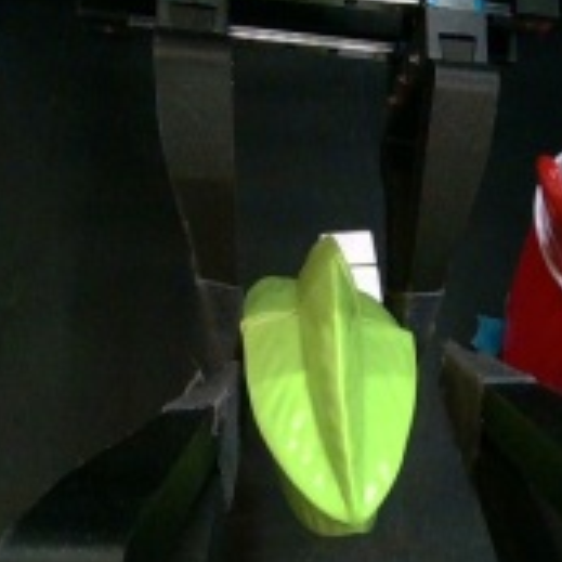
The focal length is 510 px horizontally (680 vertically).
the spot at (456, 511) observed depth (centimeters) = 30
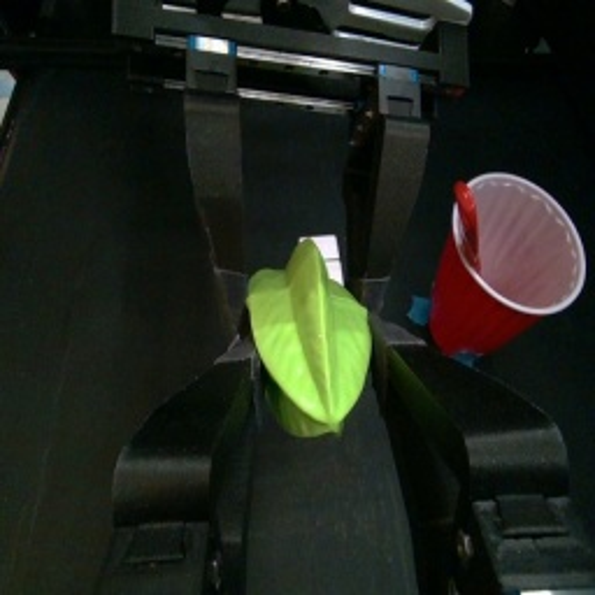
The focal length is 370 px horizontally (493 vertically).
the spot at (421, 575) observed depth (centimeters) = 10
